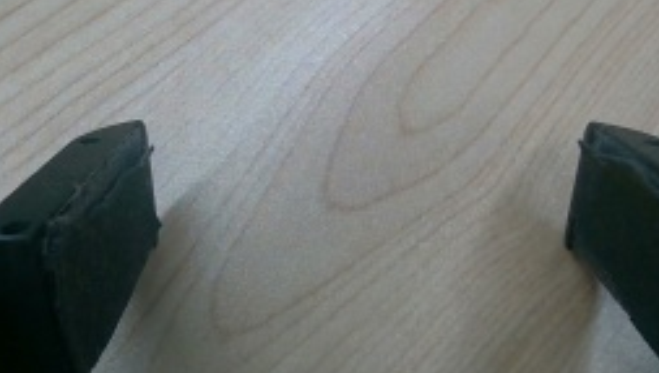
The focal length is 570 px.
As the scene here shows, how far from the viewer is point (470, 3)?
12.6 centimetres

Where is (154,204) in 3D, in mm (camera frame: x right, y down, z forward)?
(-31, 3, 101)

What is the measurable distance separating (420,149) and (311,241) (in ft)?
0.093

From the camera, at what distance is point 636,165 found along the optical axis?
7.9cm

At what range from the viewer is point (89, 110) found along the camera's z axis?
0.372 feet

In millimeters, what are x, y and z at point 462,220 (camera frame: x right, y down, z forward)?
(25, 6, 106)

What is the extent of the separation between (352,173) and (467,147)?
2.4 centimetres

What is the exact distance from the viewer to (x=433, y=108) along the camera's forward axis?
0.378 feet

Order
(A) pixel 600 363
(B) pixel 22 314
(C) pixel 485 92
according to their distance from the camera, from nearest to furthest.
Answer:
1. (B) pixel 22 314
2. (A) pixel 600 363
3. (C) pixel 485 92

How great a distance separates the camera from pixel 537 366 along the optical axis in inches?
3.78

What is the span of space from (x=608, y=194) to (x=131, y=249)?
71 mm

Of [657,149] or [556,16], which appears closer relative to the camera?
[657,149]

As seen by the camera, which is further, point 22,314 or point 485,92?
point 485,92

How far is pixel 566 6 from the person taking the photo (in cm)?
12.7

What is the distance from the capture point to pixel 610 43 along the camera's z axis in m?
0.123

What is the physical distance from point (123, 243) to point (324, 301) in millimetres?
36

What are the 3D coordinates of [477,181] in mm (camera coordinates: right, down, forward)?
(28, -1, 109)

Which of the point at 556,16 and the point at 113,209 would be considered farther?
the point at 556,16

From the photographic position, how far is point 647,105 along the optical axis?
117 millimetres

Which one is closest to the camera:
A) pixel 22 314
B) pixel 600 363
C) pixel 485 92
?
pixel 22 314

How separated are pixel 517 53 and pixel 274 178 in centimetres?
5.9

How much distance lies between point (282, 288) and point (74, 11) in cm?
7.8

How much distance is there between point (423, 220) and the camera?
0.347 feet
